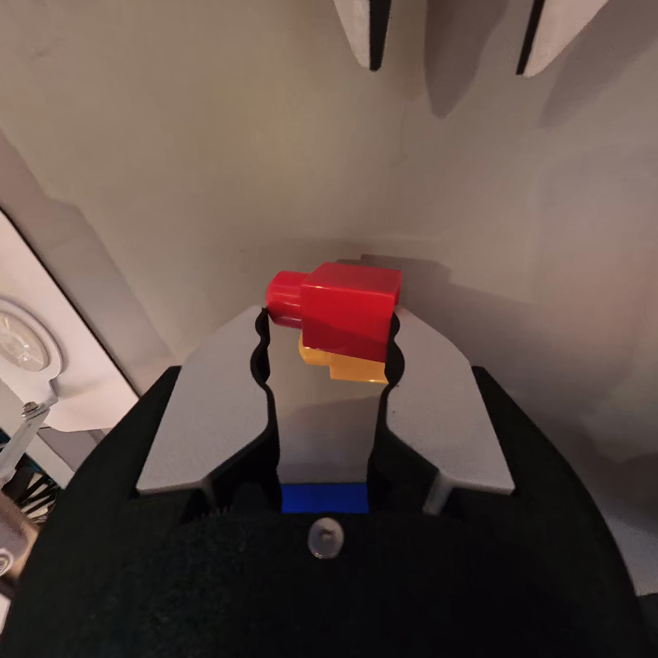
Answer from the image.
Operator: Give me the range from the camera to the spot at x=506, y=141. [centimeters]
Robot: 13.2
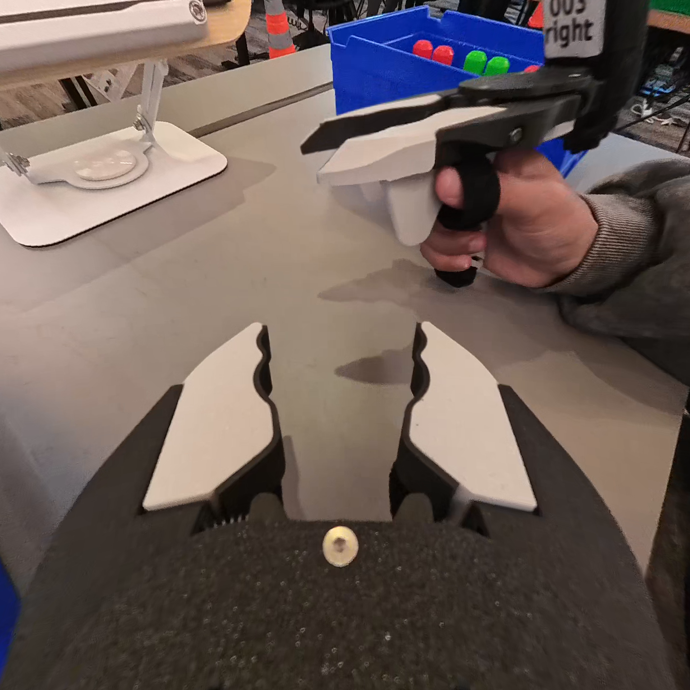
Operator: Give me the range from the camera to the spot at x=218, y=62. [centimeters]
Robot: 249.3
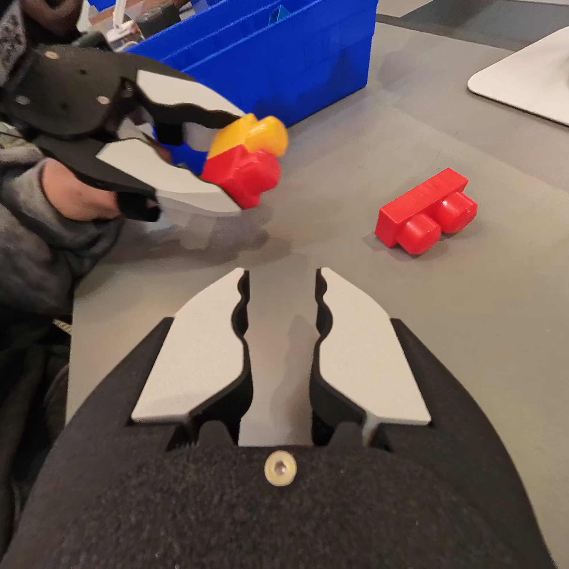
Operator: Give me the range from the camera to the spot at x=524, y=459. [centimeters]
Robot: 12.5
